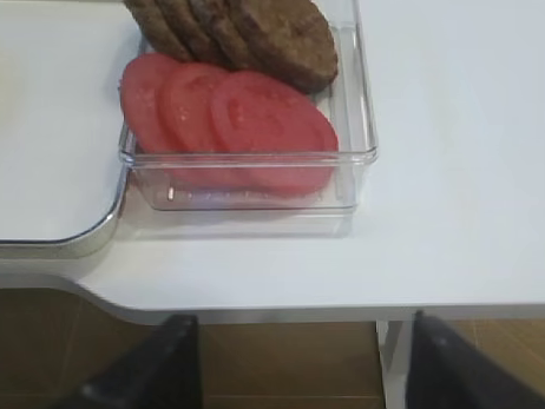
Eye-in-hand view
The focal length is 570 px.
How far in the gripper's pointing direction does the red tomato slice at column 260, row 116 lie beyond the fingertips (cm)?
about 23.2 cm
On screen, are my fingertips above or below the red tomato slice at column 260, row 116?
below
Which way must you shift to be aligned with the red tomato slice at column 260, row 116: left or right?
left
